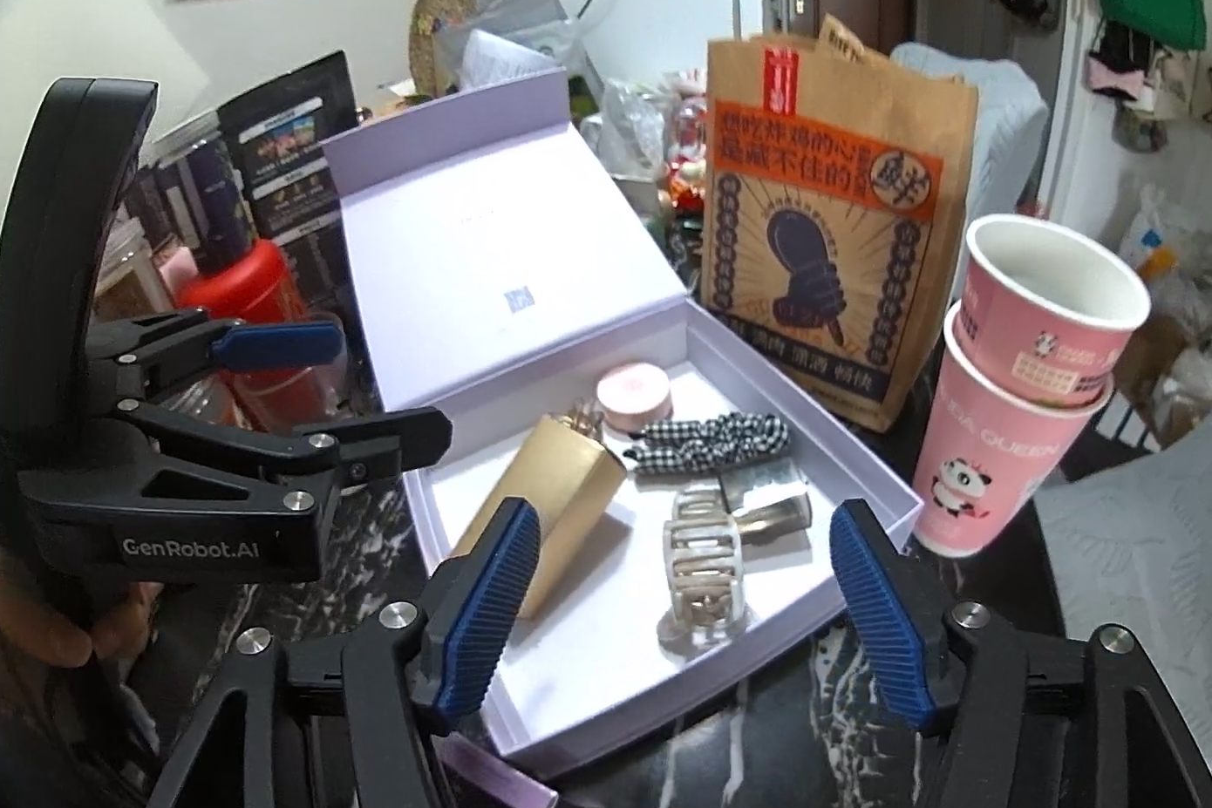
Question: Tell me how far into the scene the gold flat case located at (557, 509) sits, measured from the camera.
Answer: 9.9 in

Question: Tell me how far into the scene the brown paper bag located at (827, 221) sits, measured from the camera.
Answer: 11.7 in

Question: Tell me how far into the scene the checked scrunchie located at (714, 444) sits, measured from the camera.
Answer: 12.9 in

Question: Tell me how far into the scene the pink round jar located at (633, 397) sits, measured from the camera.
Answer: 14.1 in

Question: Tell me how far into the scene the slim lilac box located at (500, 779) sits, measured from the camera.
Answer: 6.1 in

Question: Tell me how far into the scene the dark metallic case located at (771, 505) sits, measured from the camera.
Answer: 11.1 in

